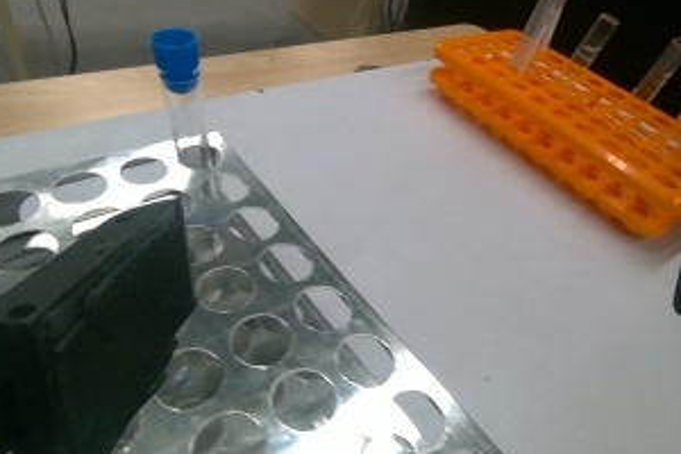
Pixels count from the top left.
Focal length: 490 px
The span of the blue cap at <171, 41> along its longest direction is two centimetres.
Looking at the blue cap at <171, 41> and the orange rack, the one further back is the orange rack.
The straight-line distance between the blue cap at <171, 41> and the orange rack at <616, 150> is thirty-one centimetres.
